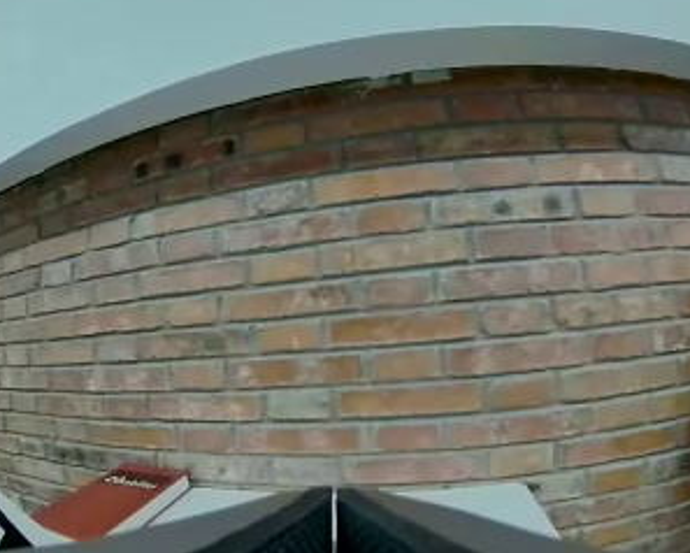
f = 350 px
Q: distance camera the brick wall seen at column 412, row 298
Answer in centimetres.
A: Approximately 51.9 centimetres.
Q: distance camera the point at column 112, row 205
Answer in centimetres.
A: Approximately 61.2 centimetres.
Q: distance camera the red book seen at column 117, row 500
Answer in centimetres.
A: Approximately 42.8 centimetres.
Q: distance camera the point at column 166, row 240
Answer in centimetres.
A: Approximately 58.8 centimetres.
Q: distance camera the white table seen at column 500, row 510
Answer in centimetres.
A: Approximately 40.8 centimetres.
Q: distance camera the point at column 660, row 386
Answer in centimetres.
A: Approximately 44.3 centimetres.
